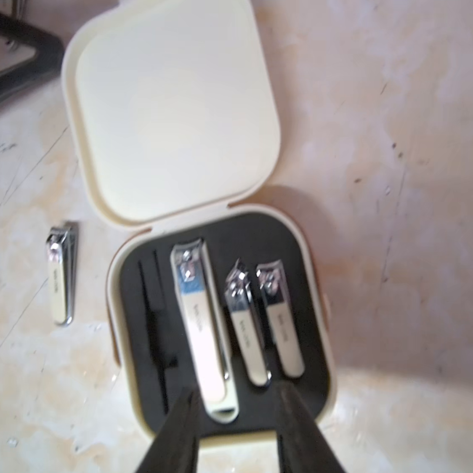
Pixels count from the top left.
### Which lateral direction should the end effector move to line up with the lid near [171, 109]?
left

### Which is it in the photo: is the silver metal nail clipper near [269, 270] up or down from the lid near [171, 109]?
down

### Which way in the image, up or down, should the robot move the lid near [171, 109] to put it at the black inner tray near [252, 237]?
down

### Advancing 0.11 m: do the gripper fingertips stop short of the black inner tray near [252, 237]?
nope

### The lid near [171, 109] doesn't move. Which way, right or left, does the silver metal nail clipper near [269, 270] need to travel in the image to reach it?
left

